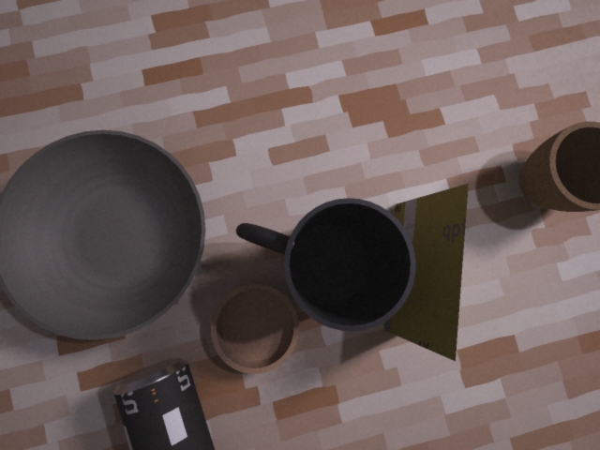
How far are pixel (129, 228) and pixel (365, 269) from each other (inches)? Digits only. 7.9
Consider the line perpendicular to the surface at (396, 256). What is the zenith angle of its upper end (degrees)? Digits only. 90
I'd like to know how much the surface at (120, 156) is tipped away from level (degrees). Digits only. 47
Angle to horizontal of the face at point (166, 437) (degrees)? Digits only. 17
